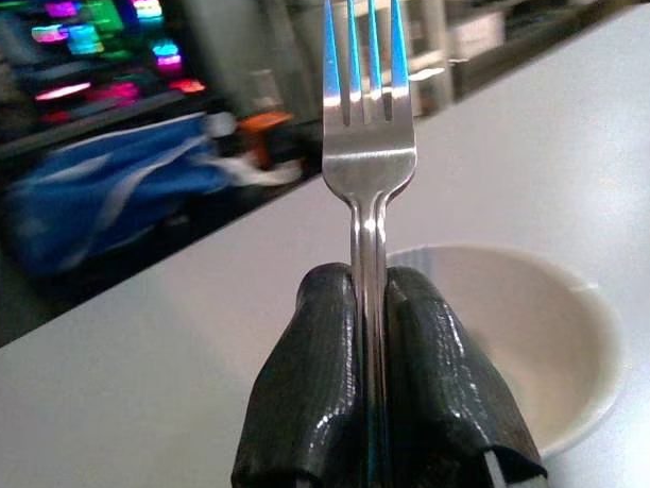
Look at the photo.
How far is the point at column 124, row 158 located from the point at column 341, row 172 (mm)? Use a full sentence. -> The direct distance between the point at column 124, row 158 and the point at column 341, row 172 works out to 550 millimetres.
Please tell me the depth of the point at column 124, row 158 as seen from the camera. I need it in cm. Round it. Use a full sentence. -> From the viewpoint of this photo, the point at column 124, row 158 is 59 centimetres away.
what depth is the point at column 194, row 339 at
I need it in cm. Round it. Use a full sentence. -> The distance between the lens and the point at column 194, row 339 is 36 centimetres.
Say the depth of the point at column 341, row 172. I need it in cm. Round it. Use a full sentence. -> The point at column 341, row 172 has a depth from the camera of 12 centimetres.
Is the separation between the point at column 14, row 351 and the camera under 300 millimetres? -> No.
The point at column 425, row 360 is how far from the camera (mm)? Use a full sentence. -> The camera sees the point at column 425, row 360 at a depth of 63 millimetres.
